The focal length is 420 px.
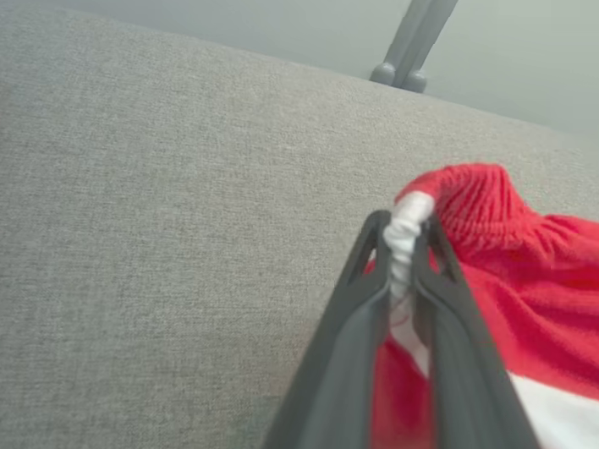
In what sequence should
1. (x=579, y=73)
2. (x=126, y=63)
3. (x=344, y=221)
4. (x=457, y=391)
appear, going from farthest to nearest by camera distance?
(x=579, y=73) → (x=126, y=63) → (x=344, y=221) → (x=457, y=391)

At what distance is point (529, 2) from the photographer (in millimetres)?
605

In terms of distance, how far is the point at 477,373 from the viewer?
6.1 cm

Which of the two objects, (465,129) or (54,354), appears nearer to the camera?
(54,354)

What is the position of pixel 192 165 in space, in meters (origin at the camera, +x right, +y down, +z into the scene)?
(-0.060, -0.035, 0.255)

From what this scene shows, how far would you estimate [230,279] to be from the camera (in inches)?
8.58

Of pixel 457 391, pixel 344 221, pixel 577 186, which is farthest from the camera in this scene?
pixel 577 186

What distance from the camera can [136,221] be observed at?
0.225 m

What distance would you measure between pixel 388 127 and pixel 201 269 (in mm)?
204

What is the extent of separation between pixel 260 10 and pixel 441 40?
29.9 cm

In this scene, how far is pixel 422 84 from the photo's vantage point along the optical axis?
2.371 feet

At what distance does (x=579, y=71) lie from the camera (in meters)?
0.712

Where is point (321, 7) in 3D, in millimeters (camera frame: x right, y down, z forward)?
(32, -326, 607)

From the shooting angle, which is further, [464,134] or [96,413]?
[464,134]

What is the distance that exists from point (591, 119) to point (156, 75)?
91.3 cm

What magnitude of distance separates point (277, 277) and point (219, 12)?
20.50 inches

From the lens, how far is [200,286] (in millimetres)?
212

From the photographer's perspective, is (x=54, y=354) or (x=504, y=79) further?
(x=504, y=79)

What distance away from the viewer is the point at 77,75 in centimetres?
28.1

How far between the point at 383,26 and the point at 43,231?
58.8cm

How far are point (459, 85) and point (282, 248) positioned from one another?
64.7 centimetres

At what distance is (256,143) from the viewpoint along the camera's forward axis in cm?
28.2

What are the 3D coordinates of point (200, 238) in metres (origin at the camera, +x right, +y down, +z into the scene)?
(-0.049, 0.007, 0.228)
